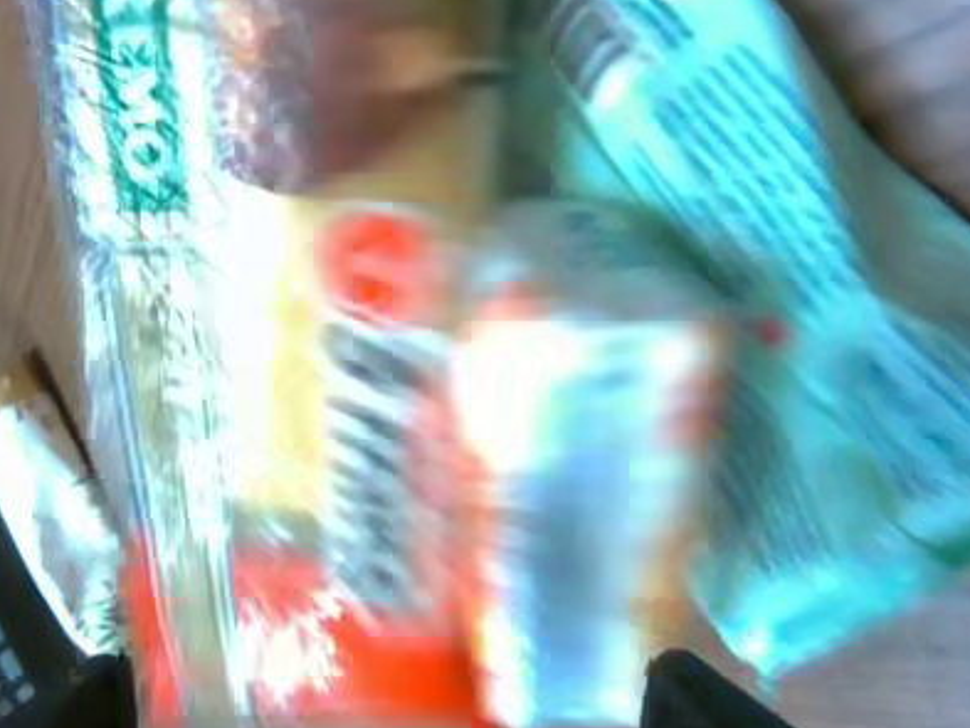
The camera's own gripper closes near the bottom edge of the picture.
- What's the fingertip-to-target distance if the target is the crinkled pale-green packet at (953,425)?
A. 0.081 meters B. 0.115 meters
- A
